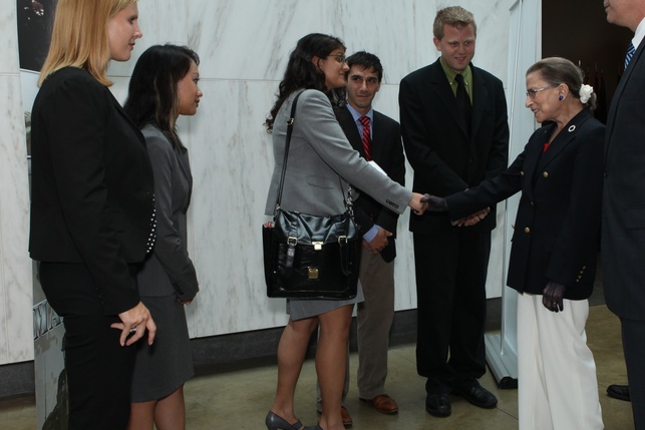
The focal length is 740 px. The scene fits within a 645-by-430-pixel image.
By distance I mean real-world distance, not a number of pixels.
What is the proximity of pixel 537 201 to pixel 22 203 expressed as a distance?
284 centimetres

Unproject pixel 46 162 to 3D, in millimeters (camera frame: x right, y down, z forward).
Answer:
(-723, -138, 1973)

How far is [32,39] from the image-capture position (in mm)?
2821

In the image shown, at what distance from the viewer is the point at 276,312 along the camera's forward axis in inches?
192

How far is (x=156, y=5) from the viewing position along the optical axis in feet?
14.6

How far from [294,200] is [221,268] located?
70.1 inches

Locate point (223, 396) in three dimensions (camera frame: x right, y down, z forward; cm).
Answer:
(-55, 101, 414)

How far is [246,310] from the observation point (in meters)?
4.78

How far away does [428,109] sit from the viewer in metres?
3.72

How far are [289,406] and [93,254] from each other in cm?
171

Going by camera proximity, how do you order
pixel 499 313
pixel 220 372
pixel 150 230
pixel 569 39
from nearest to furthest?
pixel 150 230, pixel 220 372, pixel 499 313, pixel 569 39

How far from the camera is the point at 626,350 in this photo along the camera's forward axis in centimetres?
222

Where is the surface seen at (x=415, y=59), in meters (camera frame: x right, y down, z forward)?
(0.66, -1.09, 5.14)

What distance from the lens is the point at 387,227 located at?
3455 millimetres

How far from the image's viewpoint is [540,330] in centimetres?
292

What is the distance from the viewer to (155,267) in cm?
254

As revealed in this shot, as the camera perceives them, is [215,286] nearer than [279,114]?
No

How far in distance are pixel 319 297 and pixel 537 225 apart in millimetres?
928

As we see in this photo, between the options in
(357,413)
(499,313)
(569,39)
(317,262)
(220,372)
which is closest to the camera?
(317,262)

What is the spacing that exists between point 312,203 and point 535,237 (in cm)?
91

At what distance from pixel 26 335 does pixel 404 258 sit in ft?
8.07

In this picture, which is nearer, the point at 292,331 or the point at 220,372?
the point at 292,331
